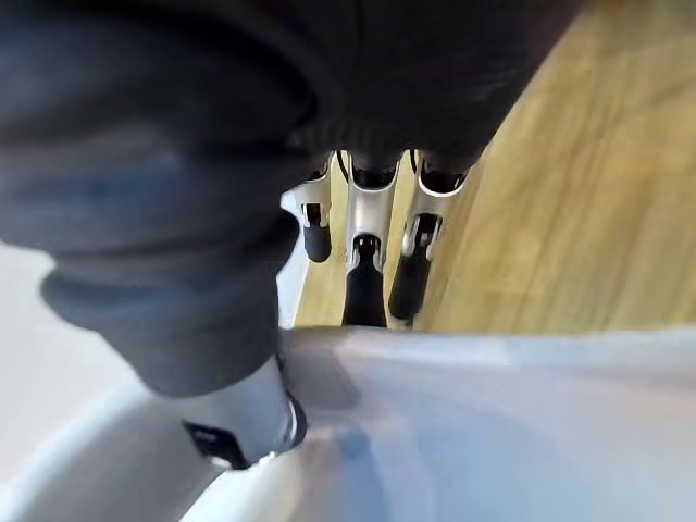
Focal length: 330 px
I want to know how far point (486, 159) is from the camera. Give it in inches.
about 5.4in
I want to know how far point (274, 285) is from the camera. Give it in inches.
about 2.6in
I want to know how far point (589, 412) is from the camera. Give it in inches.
about 3.8in
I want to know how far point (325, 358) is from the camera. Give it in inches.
about 4.0in
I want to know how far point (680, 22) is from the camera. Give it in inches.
about 3.2in
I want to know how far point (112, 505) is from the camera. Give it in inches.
about 2.8in
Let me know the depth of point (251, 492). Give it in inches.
about 3.5in
